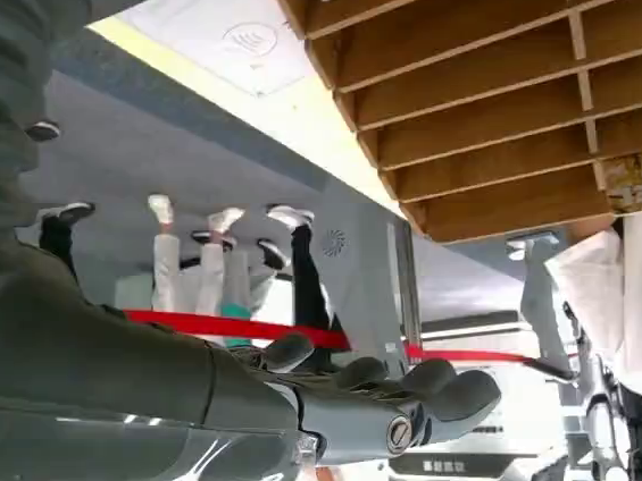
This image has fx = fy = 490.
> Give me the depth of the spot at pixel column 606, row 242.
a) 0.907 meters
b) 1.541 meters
a)
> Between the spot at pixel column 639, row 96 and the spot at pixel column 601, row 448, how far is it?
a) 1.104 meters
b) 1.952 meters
b)
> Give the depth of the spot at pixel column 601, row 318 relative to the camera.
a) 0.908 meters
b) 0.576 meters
a)
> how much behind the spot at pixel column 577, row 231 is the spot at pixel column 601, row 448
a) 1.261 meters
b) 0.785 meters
b)
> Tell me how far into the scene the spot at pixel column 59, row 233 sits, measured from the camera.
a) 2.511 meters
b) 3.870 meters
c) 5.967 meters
a)
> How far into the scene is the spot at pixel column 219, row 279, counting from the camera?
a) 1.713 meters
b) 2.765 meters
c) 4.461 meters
b)
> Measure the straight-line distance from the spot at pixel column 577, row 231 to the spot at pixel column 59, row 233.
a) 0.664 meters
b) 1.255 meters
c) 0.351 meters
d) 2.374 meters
d)
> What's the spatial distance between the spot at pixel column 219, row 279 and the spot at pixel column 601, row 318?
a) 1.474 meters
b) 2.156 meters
b)
